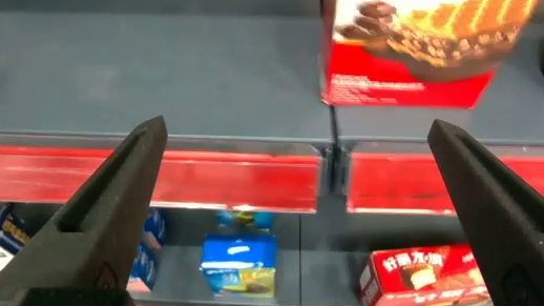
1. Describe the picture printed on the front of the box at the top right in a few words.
Waffle or wafer and chocolate
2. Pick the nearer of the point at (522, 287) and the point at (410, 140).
the point at (522, 287)
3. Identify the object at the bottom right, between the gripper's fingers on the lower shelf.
It is a red snack box with white lettering and a food picture on it.
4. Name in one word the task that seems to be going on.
Restocking
